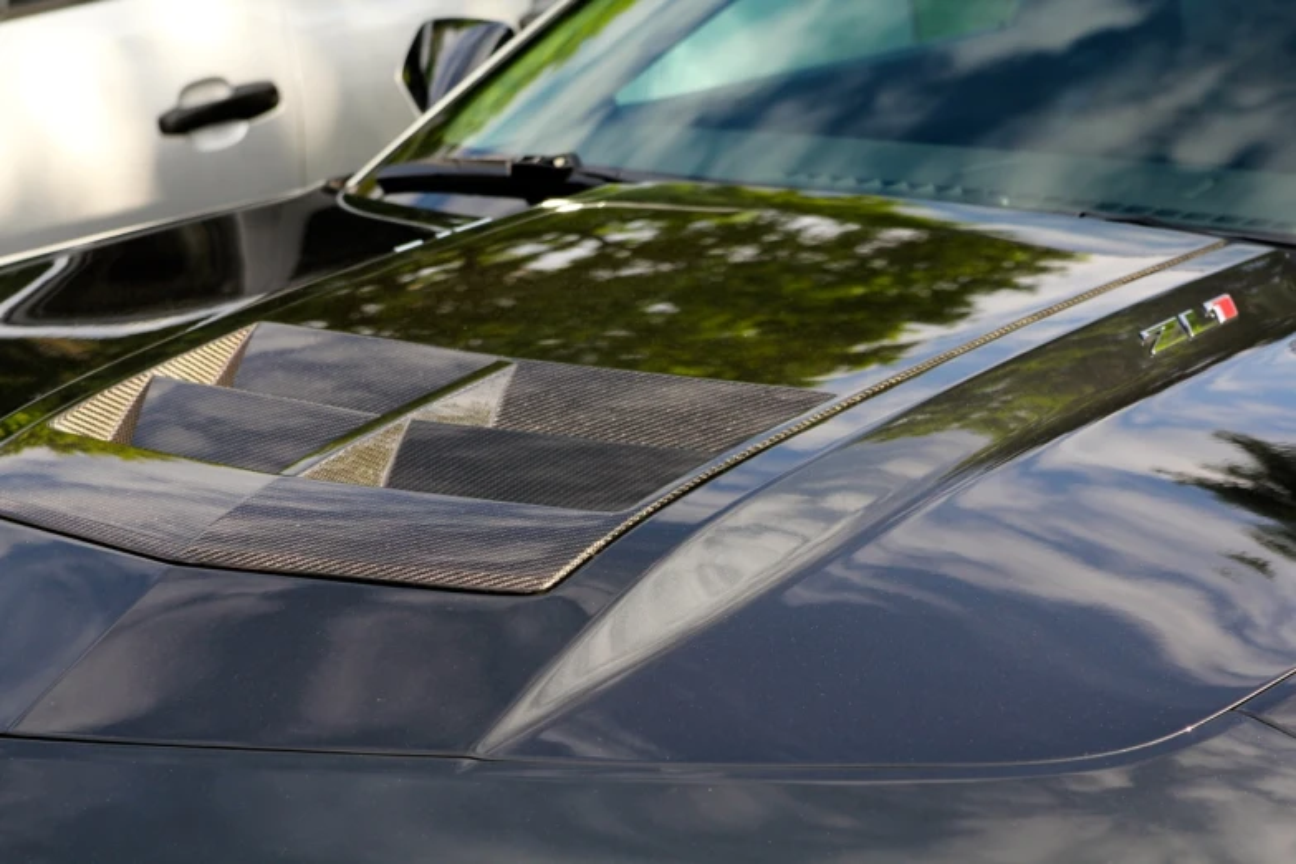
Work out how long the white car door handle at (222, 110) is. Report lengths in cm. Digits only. 20.7
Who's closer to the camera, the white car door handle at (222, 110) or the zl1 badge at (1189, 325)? zl1 badge
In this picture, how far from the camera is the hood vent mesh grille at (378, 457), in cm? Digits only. 243.9
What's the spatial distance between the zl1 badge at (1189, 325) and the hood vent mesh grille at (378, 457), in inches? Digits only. 30.2
